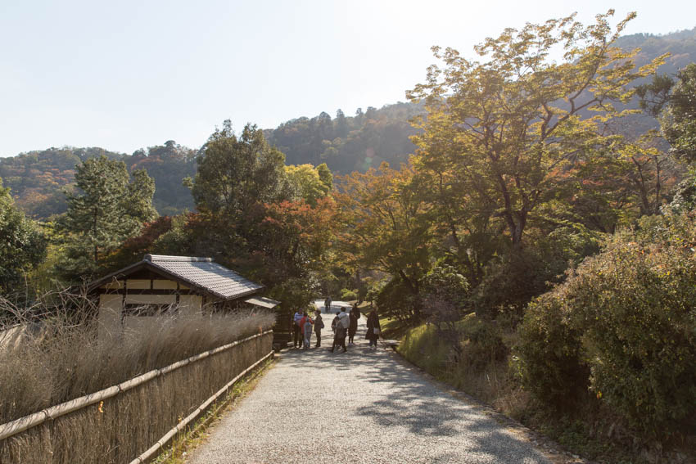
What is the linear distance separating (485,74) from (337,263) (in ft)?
41.9

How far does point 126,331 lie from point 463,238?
16566 mm

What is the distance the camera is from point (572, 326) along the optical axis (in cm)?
574

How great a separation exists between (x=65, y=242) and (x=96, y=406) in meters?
35.0

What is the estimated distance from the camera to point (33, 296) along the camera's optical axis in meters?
8.45

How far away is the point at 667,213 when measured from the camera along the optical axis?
6.16 m

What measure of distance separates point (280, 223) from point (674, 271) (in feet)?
66.6

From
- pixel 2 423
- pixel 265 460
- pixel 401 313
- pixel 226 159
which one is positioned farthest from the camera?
pixel 226 159

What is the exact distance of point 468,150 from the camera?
1552 centimetres

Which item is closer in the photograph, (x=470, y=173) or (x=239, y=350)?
(x=239, y=350)

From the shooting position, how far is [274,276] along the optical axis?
22.3 m

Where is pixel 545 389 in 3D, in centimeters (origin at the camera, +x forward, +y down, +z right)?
(664, 236, 295)

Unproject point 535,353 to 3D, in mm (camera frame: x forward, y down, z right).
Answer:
(6727, 1829, 2824)

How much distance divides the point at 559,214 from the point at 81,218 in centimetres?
3186

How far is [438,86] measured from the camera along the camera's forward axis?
15.6 metres

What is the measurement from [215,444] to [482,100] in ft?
43.0

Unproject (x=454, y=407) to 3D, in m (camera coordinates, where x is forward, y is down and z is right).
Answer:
(7.89, 3.10, 1.88)

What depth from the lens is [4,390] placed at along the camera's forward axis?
3.08 m

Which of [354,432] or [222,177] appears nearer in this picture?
[354,432]

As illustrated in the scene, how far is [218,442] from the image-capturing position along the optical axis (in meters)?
5.73

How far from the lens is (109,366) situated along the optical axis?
4363 mm

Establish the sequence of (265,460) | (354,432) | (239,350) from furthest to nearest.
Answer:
(239,350) → (354,432) → (265,460)

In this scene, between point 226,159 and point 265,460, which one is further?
point 226,159
